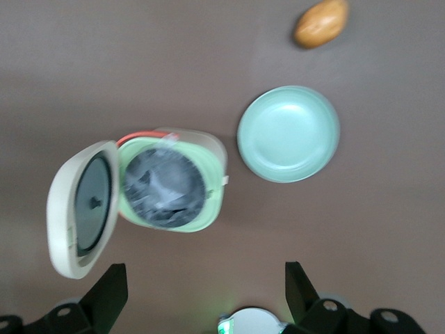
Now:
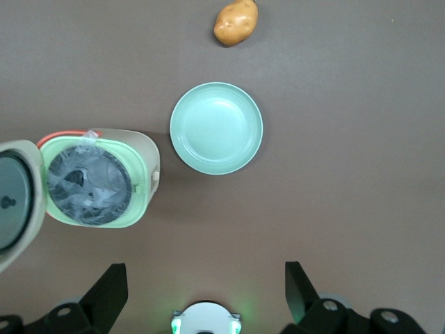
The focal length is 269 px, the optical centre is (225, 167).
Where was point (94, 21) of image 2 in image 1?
[170, 18]
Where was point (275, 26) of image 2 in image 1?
[362, 28]
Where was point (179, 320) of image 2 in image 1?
[226, 323]
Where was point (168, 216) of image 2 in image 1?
[226, 219]
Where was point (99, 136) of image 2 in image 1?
[178, 140]
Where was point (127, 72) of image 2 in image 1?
[199, 72]
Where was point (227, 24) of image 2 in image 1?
[312, 26]
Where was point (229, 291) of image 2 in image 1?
[280, 300]
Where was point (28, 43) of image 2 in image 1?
[105, 40]
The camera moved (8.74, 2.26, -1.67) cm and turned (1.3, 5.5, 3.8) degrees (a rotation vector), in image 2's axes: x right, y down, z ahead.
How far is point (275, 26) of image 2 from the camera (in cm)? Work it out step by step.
Same point in image 1: (362, 28)
Lens distortion: small
Without the rotation = (362, 28) rotated by (-1.3, -5.5, -3.8) degrees = (321, 34)
Parallax in x = 321 − 275 = 46 px
Pixels from centre = 321 − 225 = 96 px
Depth = (focal length × move right − pixels from centre × move ahead) / parallax = (269 × 8.74 − 96 × (-1.67)) / 46 = (2351.06 − (-160.32)) / 46 = 2511.38 / 46 = 54.6 cm
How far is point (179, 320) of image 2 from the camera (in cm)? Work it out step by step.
Same point in image 1: (226, 323)
Lens distortion: small
Without the rotation = (226, 323) rotated by (-1.3, -5.5, -3.8) degrees = (211, 332)
Parallax in x = 211 − 179 = 32 px
Pixels from centre = 211 − 225 = -14 px
Depth = (focal length × move right − pixels from centre × move ahead) / parallax = (269 × 8.74 − (-14) × (-1.67)) / 32 = (2351.06 − 23.38) / 32 = 2327.68 / 32 = 72.7 cm
